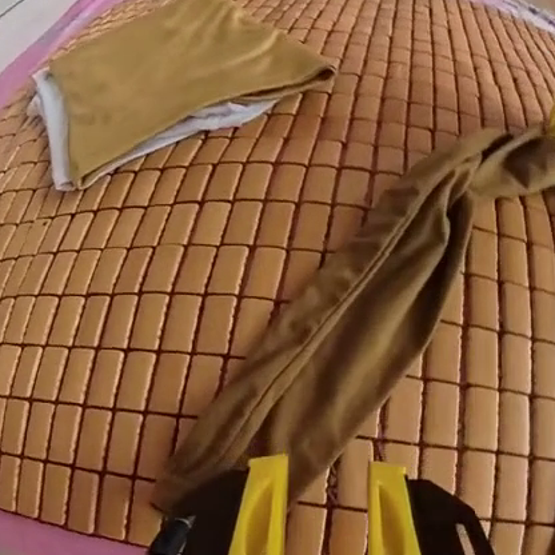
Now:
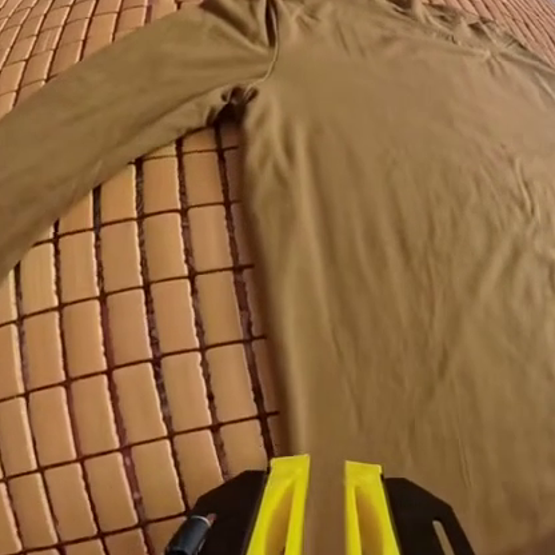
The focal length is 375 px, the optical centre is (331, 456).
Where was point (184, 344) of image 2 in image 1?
[522, 331]
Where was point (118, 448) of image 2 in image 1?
[471, 383]
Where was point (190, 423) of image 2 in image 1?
[524, 387]
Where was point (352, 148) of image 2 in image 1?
out of view
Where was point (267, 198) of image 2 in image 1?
out of view
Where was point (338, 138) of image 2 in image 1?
out of view
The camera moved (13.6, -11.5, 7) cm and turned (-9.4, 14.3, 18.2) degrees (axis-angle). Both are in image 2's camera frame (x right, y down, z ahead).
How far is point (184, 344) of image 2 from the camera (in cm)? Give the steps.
Match in image 1: (522, 331)
Lens distortion: too large to triangulate
Estimated depth ~ 20.9 cm
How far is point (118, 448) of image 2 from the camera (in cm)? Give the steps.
Match in image 1: (471, 383)
Lens distortion: too large to triangulate
Estimated depth ~ 20.2 cm
